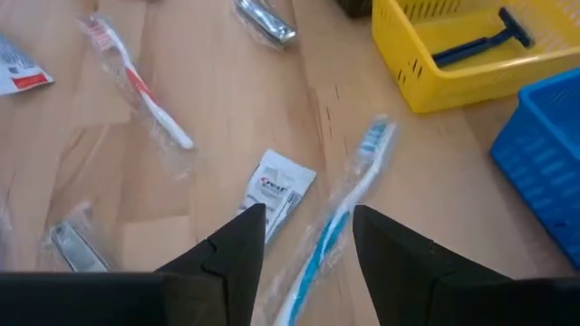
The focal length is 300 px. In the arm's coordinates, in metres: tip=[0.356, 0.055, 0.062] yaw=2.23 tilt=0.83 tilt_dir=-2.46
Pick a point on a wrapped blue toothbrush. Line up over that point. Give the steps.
Wrapped blue toothbrush: at (337, 222)
Going straight down, the gripper lands at: (309, 253)
Error right in the picture ≈ 0.018 m
Error up in the picture ≈ 0.019 m
Picture right, in the arm's axes = (cos(yaw), sin(yaw)) = (cos(2.23), sin(2.23)) = (-0.612, 0.790)
Picture up, in the arm's axes = (-sin(yaw), cos(yaw)) = (-0.790, -0.612)
Move = error right × picture right + error up × picture up = 0.018 × (-0.612, 0.790) + 0.019 × (-0.790, -0.612) = (-0.026, 0.003) m
Goal = tip + move = (0.356, 0.055) + (-0.026, 0.003) = (0.330, 0.058) m
Distance to move = √((-0.026)² + 0.003²) = 0.026 m
Lined up already (within 0.02 m)? 0.026 ≥ 0.02, so no
